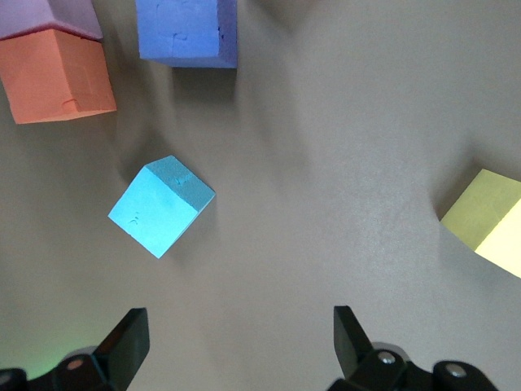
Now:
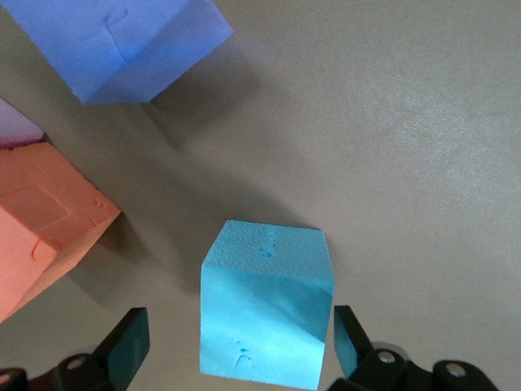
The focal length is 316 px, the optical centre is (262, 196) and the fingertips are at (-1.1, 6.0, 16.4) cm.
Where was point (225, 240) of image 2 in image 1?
[163, 163]
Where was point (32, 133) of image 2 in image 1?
[96, 34]
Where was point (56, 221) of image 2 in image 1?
[83, 94]
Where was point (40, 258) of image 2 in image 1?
[65, 108]
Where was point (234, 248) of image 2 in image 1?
[165, 169]
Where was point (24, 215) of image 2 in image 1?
[70, 78]
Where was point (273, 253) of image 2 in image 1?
[181, 184]
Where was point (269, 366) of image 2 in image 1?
[144, 233]
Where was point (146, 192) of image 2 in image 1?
[138, 110]
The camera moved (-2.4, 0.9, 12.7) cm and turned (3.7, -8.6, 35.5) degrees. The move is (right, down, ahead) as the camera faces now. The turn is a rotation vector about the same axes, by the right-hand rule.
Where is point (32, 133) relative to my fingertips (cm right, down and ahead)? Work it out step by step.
In image 1: (96, 34)
Lens distortion: small
Without the rotation = (96, 34) rotated by (-3.7, 8.6, -35.5) degrees = (103, 169)
Parallax in x = 103 - 32 = 71 px
Pixels from centre = 103 - 262 = -159 px
Depth = (focal length * move right - pixels from centre * move ahead) / parallax = (316 * (-2.4) - (-159) * 12.7) / 71 = (-758.4 - (-2019.3)) / 71 = 1260.9 / 71 = 17.8 cm
Right of the camera: about -13.2 cm
Down from the camera: about -3.6 cm
From the fingertips = (right, down, depth) - fingertips = (-13.2, -3.6, 17.8) - (-1.1, 6.0, 16.4) = (-12.1, -9.6, 1.4) cm
Would the fingertips close on that exact spot? no
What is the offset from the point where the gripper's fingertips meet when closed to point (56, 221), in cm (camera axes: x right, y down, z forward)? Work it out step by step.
In image 1: (83, 94)
Lens distortion: small
Without the rotation = (83, 94) rotated by (-3.7, 8.6, -35.5) degrees = (122, 220)
Parallax in x = 122 - 56 = 66 px
Pixels from centre = 122 - 262 = -140 px
Depth = (focal length * move right - pixels from centre * move ahead) / parallax = (316 * (-2.4) - (-140) * 12.7) / 66 = (-758.4 - (-1778)) / 66 = 1019.6 / 66 = 15.4 cm
Right of the camera = (x - centre x) * depth / focal length = (56 - 262) * 15.4 / 316 = -10.0 cm
Down from the camera = (y - centre y) * depth / focal length = (221 - 196) * 15.4 / 316 = 1.2 cm
From the fingertips = (right, down, depth) - fingertips = (-10.0, 1.2, 15.4) - (-1.1, 6.0, 16.4) = (-8.9, -4.8, -1.0) cm
Would the fingertips close on that exact spot? no
